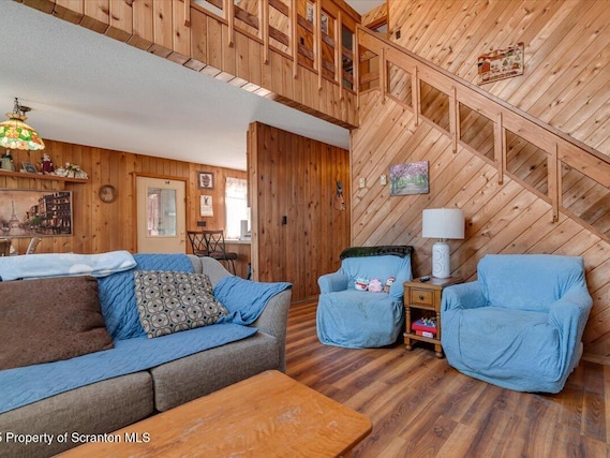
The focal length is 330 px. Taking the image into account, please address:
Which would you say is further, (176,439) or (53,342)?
(53,342)

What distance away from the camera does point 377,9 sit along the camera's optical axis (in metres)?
4.83

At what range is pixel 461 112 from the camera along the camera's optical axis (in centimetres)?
379

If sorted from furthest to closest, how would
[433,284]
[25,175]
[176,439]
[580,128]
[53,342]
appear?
[25,175]
[580,128]
[433,284]
[53,342]
[176,439]

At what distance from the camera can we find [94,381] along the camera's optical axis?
1282 millimetres

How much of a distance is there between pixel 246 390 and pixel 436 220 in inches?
84.5

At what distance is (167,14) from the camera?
217 cm

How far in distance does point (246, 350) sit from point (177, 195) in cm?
523

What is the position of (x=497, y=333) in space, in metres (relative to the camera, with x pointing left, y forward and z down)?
(-1.23, 2.10, 0.66)

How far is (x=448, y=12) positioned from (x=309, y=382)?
4391mm

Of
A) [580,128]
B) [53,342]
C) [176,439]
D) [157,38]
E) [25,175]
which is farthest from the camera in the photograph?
[25,175]

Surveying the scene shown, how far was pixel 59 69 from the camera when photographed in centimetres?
269

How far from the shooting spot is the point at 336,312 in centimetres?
289

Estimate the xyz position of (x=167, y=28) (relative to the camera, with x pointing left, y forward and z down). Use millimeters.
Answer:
(898, 2157, -1311)

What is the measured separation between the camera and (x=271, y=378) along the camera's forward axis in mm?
1322

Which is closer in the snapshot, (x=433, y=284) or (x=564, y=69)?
(x=433, y=284)

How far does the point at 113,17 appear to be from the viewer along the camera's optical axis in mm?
1916

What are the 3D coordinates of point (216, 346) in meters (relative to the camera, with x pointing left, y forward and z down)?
(0.44, 1.65, 0.59)

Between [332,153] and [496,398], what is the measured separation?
13.6 feet

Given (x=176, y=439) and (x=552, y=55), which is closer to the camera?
(x=176, y=439)

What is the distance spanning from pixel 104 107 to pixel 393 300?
3.61m

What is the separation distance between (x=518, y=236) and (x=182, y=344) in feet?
9.00

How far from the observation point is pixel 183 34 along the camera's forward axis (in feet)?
7.34
